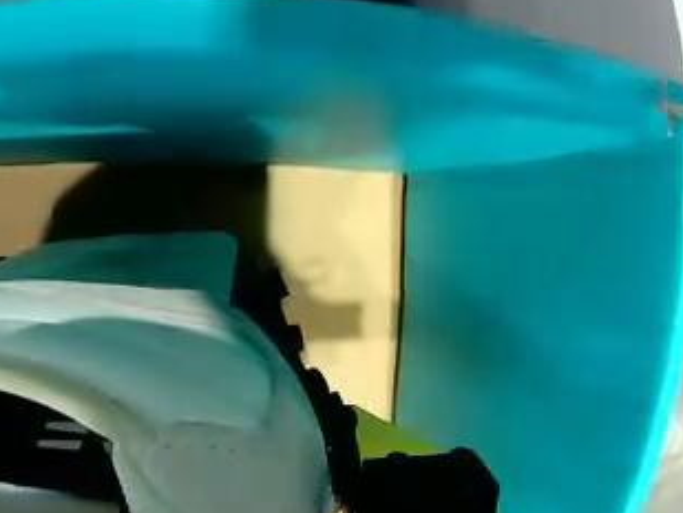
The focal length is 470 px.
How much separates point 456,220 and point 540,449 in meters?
0.08

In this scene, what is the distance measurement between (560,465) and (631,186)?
2.74 inches

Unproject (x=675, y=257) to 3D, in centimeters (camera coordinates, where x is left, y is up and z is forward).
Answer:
(-6.3, -0.1, 7.1)

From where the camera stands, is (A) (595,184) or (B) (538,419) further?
(B) (538,419)

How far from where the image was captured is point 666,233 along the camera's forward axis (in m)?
0.07

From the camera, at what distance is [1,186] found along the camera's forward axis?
15.2 centimetres

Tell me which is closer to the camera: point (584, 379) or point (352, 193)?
point (584, 379)

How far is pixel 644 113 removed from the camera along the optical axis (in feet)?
0.21

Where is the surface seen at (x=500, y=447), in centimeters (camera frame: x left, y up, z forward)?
(-4.9, -5.8, 12.9)

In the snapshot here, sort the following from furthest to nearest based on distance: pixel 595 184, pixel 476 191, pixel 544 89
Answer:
pixel 476 191 → pixel 595 184 → pixel 544 89

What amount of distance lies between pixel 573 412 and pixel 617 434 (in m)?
0.01

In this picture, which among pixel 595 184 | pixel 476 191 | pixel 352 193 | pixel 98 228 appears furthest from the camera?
pixel 352 193

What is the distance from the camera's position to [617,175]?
0.08 metres

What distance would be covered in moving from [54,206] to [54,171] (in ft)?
0.05

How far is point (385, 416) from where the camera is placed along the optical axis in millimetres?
211

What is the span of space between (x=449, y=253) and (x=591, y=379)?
7.4 cm

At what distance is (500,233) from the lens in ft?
0.42

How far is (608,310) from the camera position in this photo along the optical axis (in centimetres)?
8.9

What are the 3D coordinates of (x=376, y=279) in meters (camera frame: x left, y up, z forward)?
(-0.015, -0.010, 0.200)

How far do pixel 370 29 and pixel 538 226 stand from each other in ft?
0.26

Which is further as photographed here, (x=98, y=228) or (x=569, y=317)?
(x=98, y=228)

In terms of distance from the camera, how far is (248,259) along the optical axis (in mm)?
181

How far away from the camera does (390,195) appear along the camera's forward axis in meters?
0.20
